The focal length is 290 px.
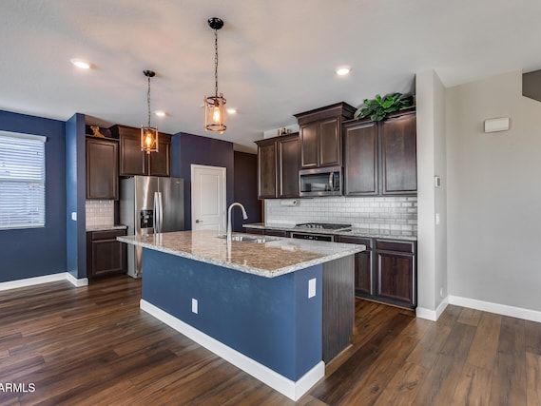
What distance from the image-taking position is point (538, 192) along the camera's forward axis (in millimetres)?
2980

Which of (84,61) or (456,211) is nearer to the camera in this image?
(84,61)

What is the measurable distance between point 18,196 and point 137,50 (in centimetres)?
340

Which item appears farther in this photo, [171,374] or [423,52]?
[423,52]

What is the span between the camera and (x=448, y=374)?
2124mm

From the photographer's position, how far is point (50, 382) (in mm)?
2084

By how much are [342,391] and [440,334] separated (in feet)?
4.53

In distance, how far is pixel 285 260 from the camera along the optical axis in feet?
6.07

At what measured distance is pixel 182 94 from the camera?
372 cm

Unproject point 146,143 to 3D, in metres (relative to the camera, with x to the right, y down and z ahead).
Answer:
(-1.27, -0.62, 3.03)

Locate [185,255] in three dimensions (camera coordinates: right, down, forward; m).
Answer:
(-0.60, 0.37, 2.08)

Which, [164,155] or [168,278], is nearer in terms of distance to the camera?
[168,278]

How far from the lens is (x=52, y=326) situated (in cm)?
301

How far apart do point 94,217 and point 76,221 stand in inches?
25.0

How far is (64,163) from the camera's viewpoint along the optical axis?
15.8 feet

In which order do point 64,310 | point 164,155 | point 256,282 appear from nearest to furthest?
point 256,282 → point 64,310 → point 164,155

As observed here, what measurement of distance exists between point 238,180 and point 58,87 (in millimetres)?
4852

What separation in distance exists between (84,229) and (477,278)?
5378 mm

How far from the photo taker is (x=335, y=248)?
2288 millimetres

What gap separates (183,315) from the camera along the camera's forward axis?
2.81m

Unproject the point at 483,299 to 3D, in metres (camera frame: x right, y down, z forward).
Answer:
(2.41, 1.08, 3.31)

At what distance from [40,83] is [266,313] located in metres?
3.54

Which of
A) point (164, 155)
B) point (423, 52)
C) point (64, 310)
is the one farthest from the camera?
point (164, 155)
